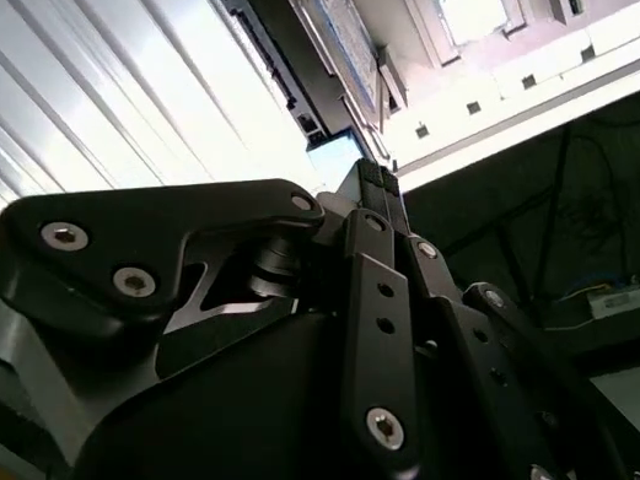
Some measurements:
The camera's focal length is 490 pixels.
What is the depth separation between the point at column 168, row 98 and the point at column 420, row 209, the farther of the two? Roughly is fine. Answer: approximately 38 inches
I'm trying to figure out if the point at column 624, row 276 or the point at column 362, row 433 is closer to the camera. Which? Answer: the point at column 362, row 433
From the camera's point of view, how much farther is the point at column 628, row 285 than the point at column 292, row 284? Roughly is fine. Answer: approximately 50 inches
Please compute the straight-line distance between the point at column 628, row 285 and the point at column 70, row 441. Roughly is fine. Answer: approximately 64 inches
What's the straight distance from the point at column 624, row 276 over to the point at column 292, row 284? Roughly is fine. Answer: approximately 61 inches
